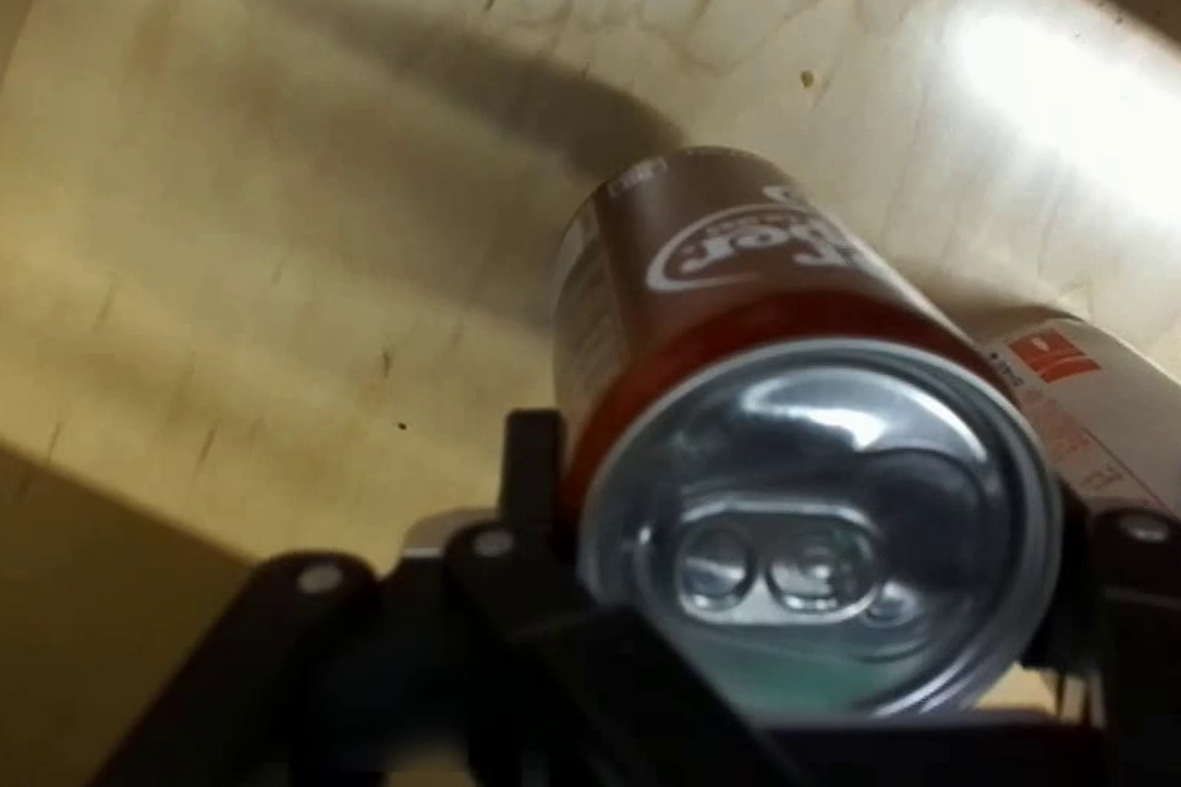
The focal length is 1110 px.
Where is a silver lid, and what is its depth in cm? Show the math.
Position in the image: (822, 508)
Edge pixels: (581, 527), (1058, 527)
Span in pixels = 1058 − 581 = 477 px
True span ≈ 5.6 cm
Depth = focal length × true span / span in pixels = 1110 × 5.6 / 477 = 13.0 cm
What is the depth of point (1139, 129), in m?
0.240
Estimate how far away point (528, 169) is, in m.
0.250
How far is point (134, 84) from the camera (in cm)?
24.8
